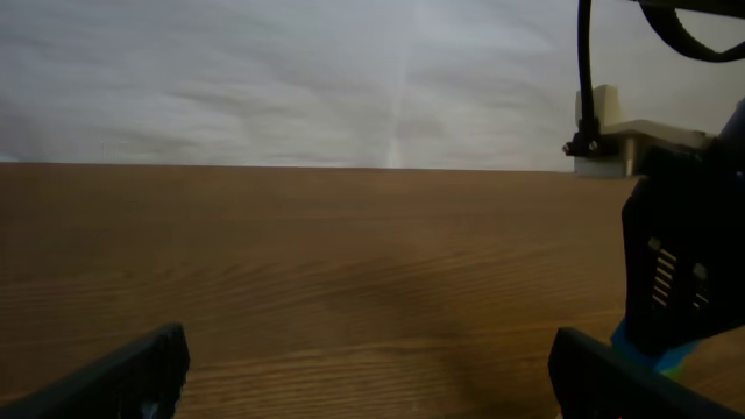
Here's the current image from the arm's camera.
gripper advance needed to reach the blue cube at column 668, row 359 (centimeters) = 8.9
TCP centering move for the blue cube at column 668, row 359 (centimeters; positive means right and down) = 16.4, 9.2
